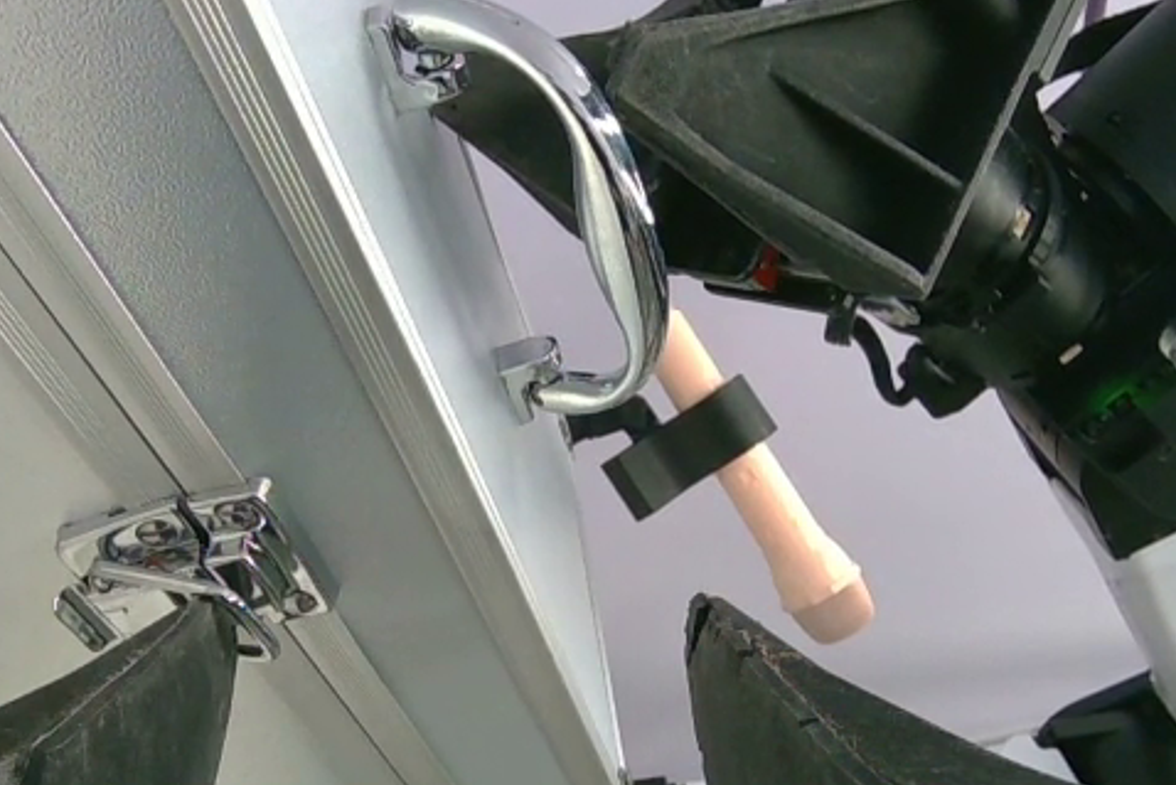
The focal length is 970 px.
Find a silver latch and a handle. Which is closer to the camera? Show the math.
Silver latch: pixel (220, 547), depth ≈ 14.6 cm
Handle: pixel (424, 33), depth ≈ 16.8 cm
Compare the depths: 14.6 < 16.8
Closer: silver latch
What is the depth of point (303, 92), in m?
0.108
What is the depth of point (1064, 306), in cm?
27.6
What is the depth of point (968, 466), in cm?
72.1
